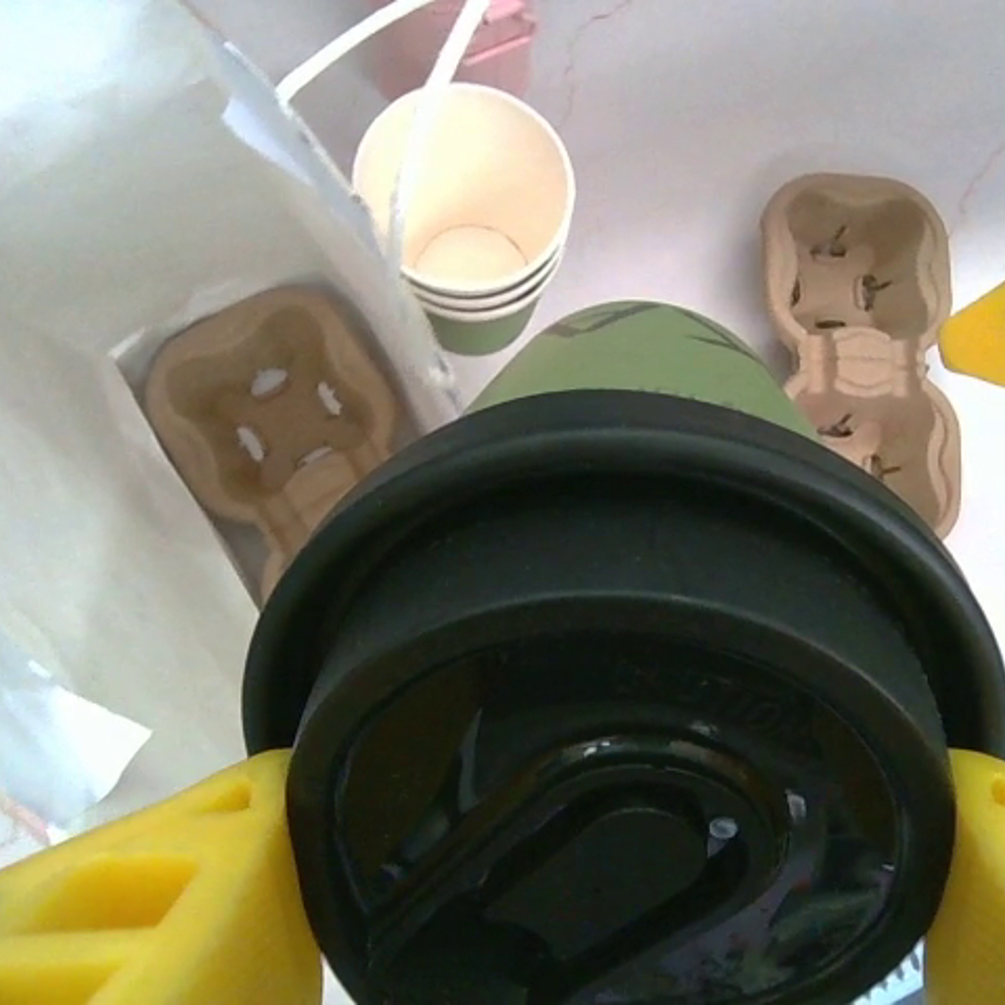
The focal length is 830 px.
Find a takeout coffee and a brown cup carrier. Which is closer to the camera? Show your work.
Takeout coffee: at (629, 691), depth ≈ 7.6 cm
Brown cup carrier: at (275, 419), depth ≈ 43.4 cm
Comparison: 7.6 < 43.4
Closer: takeout coffee
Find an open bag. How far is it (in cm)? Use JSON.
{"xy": [65, 252], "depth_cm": 28.2}
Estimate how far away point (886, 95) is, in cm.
52.8
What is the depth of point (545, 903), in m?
0.086
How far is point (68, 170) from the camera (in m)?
0.247
